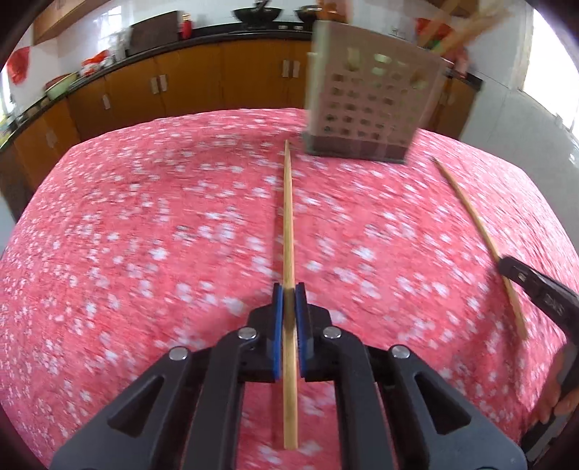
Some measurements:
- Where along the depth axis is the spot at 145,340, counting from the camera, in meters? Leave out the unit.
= 0.103
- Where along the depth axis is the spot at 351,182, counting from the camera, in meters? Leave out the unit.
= 0.204
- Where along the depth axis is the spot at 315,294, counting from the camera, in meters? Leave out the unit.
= 0.133
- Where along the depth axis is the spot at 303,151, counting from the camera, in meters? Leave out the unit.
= 0.232
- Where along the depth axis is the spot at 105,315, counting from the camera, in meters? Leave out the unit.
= 0.107
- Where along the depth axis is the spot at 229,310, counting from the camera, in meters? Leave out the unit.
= 0.123
